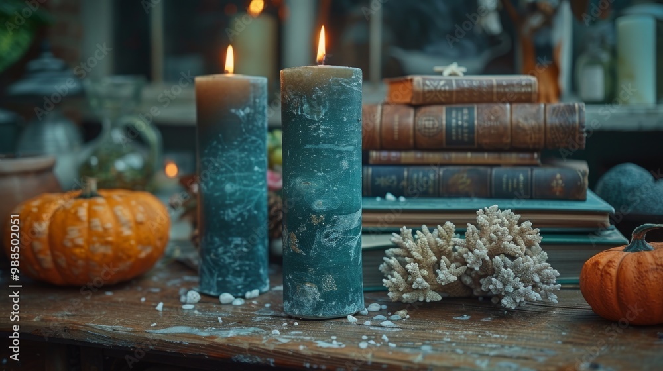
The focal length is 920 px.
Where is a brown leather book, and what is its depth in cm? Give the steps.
Location: (475, 126)
Opposite edges: (364, 126), (583, 126)
Apparent span = 583 − 364 = 219 px
True span ≈ 21.4 cm
Depth = focal length × true span ÷ apparent span = 920 × 21.4 ÷ 219 = 89.9 cm
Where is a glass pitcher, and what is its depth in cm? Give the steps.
Location: (120, 135)
Opposite edges: (114, 75), (127, 188)
Apparent span = √((127 − 114)² + (188 − 75)²) = 114 px
True span ≈ 15.8 cm
Depth = focal length × true span ÷ apparent span = 920 × 15.8 ÷ 114 = 127.5 cm
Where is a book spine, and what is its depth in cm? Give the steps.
Location: (476, 183)
Opposite edges: (364, 181), (585, 183)
Apparent span = √((585 − 364)² + (183 − 181)²) = 221 px
True span ≈ 21.7 cm
Depth = focal length × true span ÷ apparent span = 920 × 21.7 ÷ 221 = 90.3 cm
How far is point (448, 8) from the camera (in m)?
1.304
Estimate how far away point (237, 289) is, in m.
0.864
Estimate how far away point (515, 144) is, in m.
0.895
